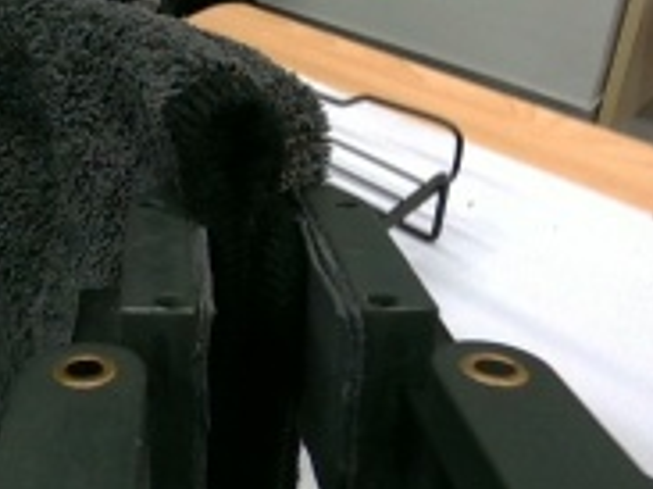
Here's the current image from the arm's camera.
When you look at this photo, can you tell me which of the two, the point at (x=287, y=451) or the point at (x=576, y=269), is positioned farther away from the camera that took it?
The point at (x=576, y=269)
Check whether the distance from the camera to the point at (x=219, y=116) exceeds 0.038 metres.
Yes
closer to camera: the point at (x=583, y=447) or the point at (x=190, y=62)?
The point at (x=583, y=447)
